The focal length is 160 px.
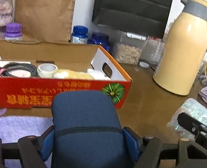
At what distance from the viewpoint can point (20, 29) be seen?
0.460 m

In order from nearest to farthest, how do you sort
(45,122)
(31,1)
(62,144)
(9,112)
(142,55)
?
(62,144) → (45,122) → (9,112) → (31,1) → (142,55)

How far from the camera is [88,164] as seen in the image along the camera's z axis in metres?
0.106

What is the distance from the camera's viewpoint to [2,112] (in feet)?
0.831

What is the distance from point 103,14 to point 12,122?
0.429 meters

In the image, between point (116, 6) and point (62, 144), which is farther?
point (116, 6)

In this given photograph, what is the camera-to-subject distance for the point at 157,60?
0.746 m

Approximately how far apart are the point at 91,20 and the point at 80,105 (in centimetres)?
53.6

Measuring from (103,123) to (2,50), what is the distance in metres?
0.423

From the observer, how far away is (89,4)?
1.884 ft

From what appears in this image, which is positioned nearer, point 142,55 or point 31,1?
point 31,1

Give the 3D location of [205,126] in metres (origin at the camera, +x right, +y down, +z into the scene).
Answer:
(0.129, 0.052, 0.173)

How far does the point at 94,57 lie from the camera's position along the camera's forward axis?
0.515 metres

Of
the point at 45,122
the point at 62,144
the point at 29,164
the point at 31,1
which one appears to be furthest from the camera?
the point at 31,1

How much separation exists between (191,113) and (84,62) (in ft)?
1.241

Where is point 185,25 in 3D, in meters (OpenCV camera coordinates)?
(0.243, -0.171, 0.416)

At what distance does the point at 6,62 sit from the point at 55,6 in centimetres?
24.8

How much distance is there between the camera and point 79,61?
51.0 cm

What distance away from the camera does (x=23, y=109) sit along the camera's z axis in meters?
0.279

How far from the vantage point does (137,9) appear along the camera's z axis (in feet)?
1.676

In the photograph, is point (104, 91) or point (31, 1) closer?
point (104, 91)

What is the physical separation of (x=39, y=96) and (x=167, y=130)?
0.266 metres

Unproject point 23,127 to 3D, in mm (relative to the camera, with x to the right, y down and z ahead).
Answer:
(-109, 60, 201)
